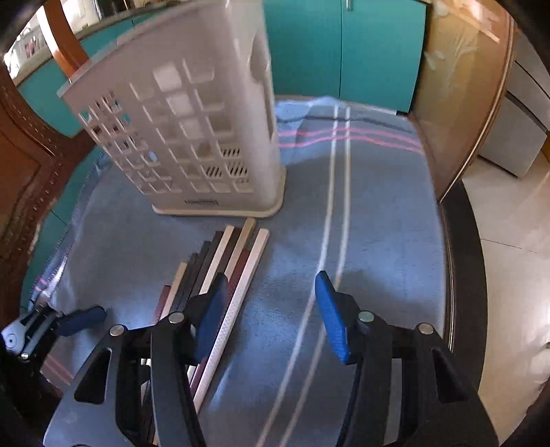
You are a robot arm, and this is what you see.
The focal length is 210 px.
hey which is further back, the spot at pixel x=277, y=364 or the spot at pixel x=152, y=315 the spot at pixel x=152, y=315
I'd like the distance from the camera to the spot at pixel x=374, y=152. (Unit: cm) approximately 15 cm
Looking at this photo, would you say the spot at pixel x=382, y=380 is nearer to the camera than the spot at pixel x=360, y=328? yes
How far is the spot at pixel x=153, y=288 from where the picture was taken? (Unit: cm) approximately 14 cm
